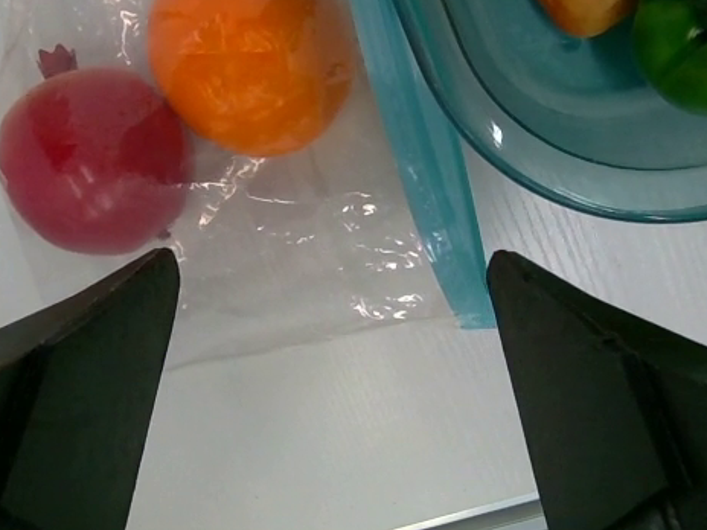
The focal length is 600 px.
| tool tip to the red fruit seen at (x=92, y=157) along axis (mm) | 65 |
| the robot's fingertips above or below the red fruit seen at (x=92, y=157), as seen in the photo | below |
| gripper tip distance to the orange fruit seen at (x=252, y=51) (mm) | 98 |
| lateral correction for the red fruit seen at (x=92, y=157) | left |
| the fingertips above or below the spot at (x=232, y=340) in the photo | above |
